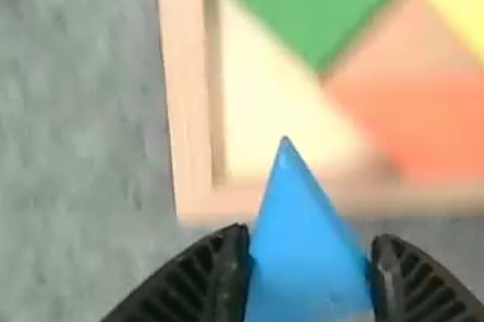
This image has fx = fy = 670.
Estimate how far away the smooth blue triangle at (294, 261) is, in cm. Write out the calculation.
Real span ≈ 2.2 cm
Endpoints: (250, 249), (368, 283)
Apparent span = √((368 − 250)² + (283 − 249)²) = 123 px
Depth = focal length × real span ÷ apparent span = 670 × 2.2 ÷ 123 = 12.0 cm
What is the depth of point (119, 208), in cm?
18.0
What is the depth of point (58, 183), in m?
0.175
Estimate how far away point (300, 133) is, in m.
0.180
